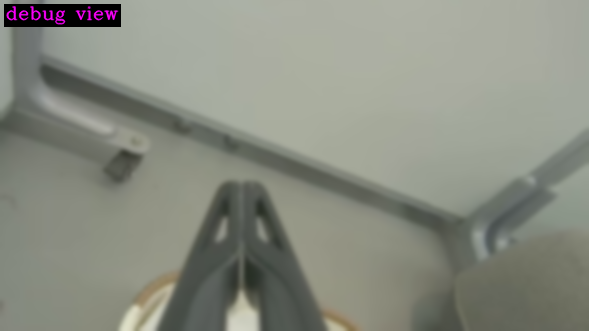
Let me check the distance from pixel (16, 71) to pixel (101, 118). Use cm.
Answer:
13.3 cm
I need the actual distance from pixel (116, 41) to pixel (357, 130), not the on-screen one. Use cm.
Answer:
46.0 cm
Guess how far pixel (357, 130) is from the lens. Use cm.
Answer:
75.2 cm
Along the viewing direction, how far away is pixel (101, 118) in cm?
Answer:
56.4 cm
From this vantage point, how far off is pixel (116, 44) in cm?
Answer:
60.1 cm
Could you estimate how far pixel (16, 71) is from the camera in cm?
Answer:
47.4 cm
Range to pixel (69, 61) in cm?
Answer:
61.6 cm
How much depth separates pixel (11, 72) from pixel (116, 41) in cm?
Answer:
12.7 cm
